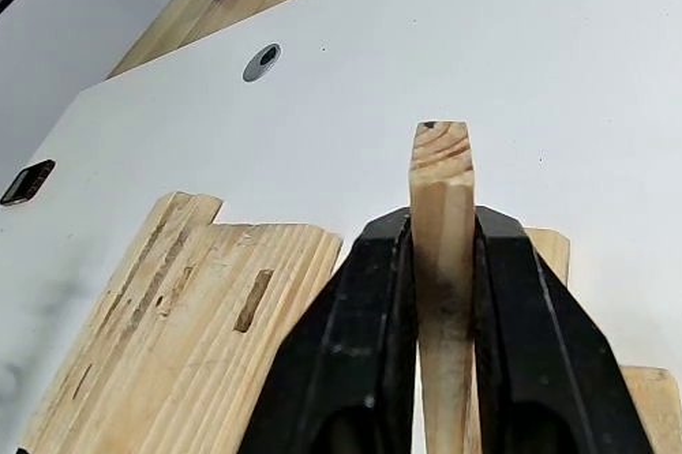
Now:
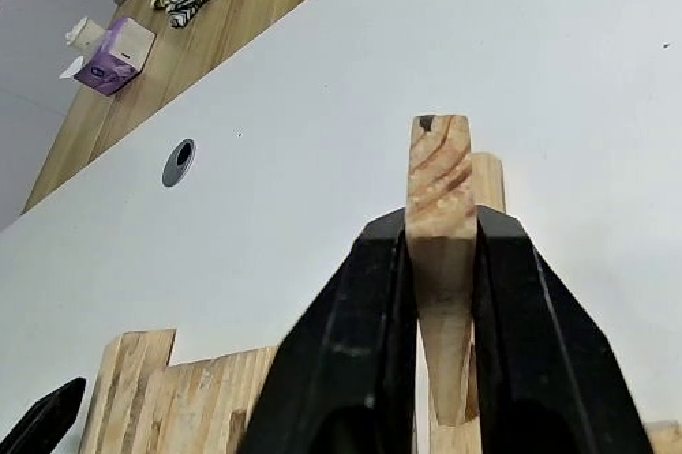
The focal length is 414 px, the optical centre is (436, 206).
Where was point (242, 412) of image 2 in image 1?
[268, 273]
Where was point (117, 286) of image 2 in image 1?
[179, 156]
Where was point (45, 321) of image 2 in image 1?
[107, 172]
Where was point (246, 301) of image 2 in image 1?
[290, 190]
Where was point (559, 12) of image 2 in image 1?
out of view
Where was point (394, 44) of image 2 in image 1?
out of view
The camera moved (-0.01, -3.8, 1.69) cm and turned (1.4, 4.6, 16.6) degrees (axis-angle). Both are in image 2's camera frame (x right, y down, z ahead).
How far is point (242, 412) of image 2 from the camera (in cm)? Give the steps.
Match in image 1: (268, 273)
Lens distortion: small
Without the rotation = (268, 273) rotated by (-1.4, -4.6, -16.6) degrees = (256, 338)
Disparity in y = 338 - 412 = -74 px
Pixels from centre = 338 - 206 = 132 px
Depth = (focal length · move down - pixels from centre · move ahead) / disparity = (414 · (-3.8) - 132 · 1.69) / (-74) = (-1573.2 - 223.08) / (-74) = -1796.28 / (-74) = 24.3 cm
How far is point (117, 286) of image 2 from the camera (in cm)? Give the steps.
Match in image 1: (179, 156)
Lens distortion: small
Without the rotation = (179, 156) rotated by (-1.4, -4.6, -16.6) degrees = (129, 248)
Disparity in y = 248 - 286 = -38 px
Pixels from centre = 248 - 206 = 42 px
Depth = (focal length · move down - pixels from centre · move ahead) / disparity = (414 · (-3.8) - 42 · 1.69) / (-38) = (-1573.2 - 70.98) / (-38) = -1644.18 / (-38) = 43.3 cm
